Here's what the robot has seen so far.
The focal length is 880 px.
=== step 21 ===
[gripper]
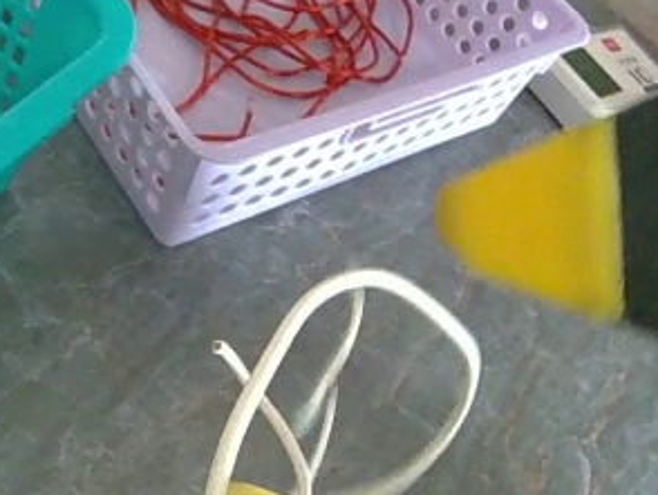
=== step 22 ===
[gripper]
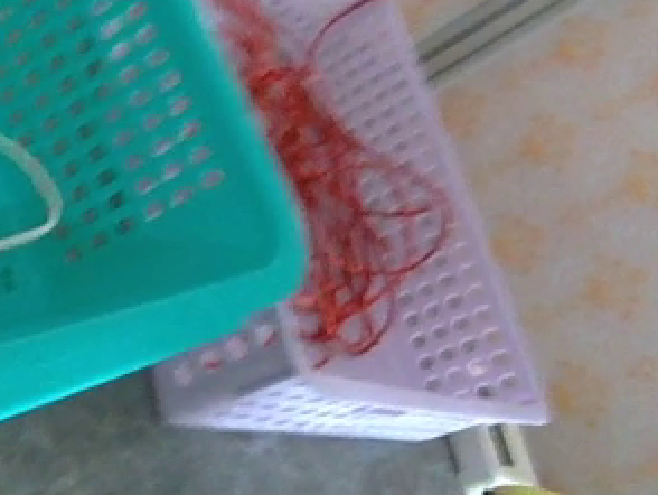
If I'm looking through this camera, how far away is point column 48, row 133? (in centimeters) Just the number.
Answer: 34.9
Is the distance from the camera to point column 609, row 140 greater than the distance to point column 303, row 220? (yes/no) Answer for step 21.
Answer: no
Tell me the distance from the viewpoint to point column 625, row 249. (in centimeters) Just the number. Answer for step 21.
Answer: 15.6
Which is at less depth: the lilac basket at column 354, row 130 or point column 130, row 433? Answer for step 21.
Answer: point column 130, row 433
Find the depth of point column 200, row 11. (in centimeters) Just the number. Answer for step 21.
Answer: 49.9
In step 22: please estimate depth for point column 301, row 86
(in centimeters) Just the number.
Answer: 64.4
